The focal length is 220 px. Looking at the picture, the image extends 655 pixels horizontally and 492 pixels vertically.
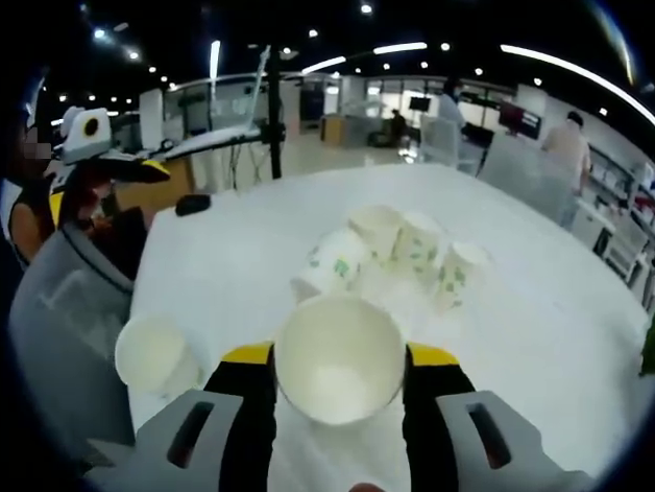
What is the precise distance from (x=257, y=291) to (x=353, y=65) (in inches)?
261.70

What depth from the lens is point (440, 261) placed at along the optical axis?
325mm

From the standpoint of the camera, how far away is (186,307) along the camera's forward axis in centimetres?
23.7

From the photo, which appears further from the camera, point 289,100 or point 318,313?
point 289,100

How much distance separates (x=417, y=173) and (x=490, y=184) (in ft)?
1.261

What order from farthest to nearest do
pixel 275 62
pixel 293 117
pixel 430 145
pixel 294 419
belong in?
1. pixel 293 117
2. pixel 430 145
3. pixel 275 62
4. pixel 294 419

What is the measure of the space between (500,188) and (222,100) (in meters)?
6.277

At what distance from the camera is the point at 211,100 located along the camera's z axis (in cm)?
431.4

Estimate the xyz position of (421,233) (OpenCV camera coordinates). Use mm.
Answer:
(113, -15, 249)

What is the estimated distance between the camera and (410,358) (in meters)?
0.092

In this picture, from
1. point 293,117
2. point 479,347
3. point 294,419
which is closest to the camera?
point 294,419

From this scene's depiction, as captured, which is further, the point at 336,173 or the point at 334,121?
the point at 334,121

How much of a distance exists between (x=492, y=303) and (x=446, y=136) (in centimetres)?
185.8

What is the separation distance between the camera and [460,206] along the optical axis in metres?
0.528

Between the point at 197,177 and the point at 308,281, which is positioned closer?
the point at 308,281

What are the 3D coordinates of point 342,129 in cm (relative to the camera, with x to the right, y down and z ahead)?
(31.8, -263.9, 450.3)

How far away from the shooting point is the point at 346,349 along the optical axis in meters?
0.106

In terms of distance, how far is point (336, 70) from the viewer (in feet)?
15.204

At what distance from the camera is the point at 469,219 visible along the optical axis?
462 millimetres

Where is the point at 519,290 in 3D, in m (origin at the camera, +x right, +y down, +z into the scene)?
(0.321, 0.075, 0.261)

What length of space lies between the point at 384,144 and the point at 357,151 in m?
0.996

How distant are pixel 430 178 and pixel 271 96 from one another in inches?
24.30

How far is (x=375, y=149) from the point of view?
4.787 m
